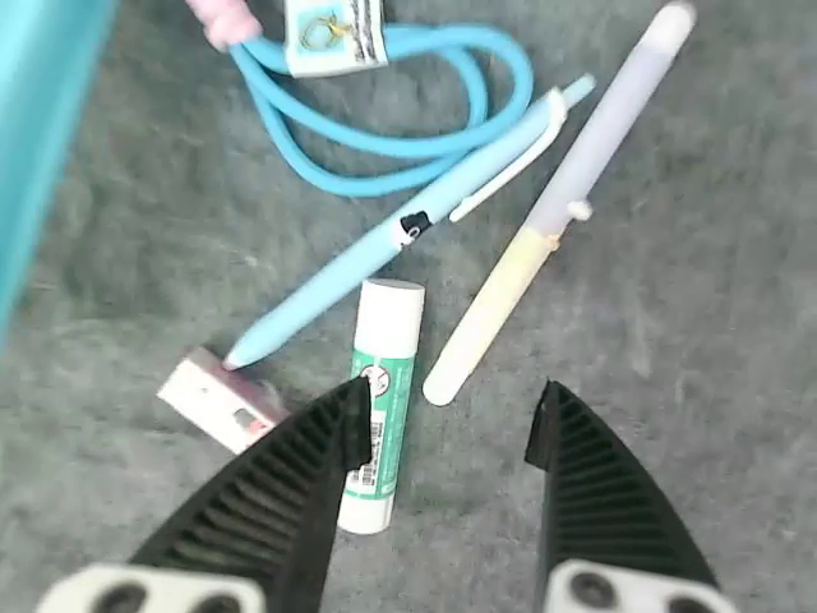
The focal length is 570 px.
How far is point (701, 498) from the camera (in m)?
0.208
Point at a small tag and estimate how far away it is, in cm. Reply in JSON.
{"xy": [335, 28], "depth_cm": 18.1}
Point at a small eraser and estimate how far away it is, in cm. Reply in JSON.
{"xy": [225, 404], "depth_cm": 18.9}
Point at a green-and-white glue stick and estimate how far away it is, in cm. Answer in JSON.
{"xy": [383, 404], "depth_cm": 18.8}
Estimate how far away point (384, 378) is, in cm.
18.8
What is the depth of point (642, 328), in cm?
20.1
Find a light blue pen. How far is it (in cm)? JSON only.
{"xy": [409, 236], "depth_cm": 18.8}
